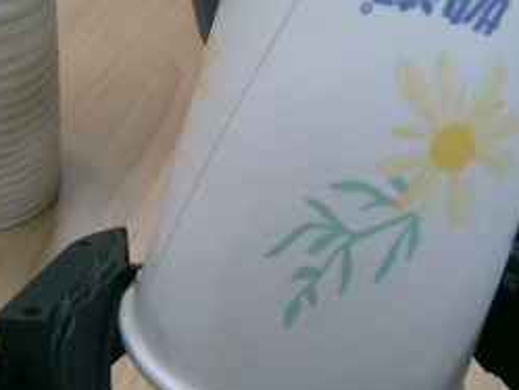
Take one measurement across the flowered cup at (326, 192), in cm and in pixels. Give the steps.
True span ≈ 5.4 cm
Edges: (180, 146), (508, 251)
Span in pixels = √((508 - 180)² + (251 - 146)²) = 344 px
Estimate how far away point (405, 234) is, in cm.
6.3
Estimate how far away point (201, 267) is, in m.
0.071
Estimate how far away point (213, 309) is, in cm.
7.0
